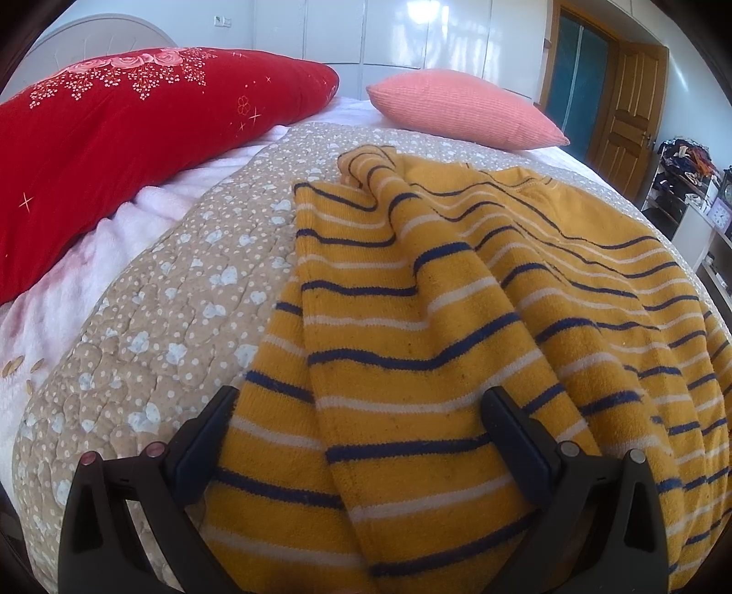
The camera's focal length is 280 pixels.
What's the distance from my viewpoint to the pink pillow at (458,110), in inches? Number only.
15.1
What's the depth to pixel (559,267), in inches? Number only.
6.4
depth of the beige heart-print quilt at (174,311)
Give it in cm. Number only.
12.0
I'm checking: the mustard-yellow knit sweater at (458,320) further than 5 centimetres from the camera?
yes
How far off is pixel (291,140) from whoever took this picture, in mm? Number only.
338
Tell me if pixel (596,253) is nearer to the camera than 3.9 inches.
no
